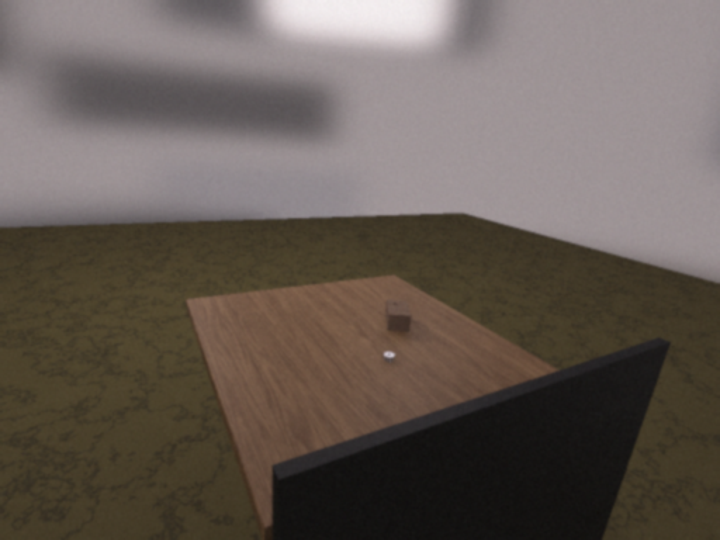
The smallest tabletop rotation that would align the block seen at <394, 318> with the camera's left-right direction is 90°.
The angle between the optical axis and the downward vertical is 72°.
